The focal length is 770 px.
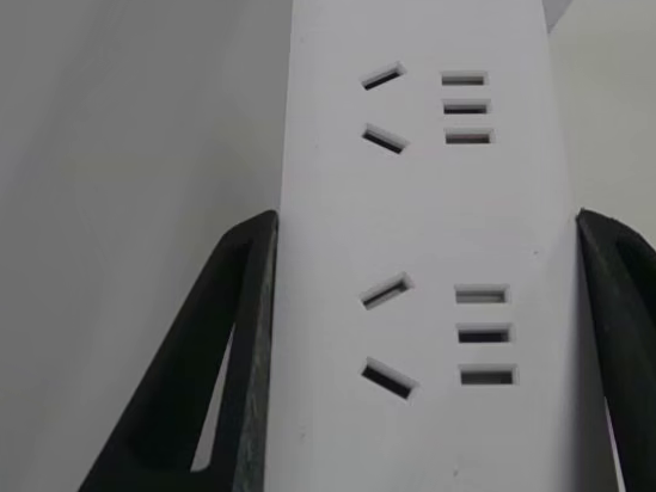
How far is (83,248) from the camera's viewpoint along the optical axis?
284mm

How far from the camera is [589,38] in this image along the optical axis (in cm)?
52.1

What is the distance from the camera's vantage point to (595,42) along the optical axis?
0.52 m

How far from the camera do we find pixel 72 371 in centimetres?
29.3

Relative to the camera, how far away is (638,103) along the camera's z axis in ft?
1.57

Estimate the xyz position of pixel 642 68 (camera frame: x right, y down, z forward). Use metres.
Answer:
(0.205, -0.115, 0.493)

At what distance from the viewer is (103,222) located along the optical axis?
0.29 m

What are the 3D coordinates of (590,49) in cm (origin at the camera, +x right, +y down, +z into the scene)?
(17.9, -13.3, 51.5)

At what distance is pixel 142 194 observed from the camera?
294 mm

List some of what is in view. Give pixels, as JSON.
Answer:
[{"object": "strip", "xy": [427, 182]}]

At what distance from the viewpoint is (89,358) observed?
0.30m
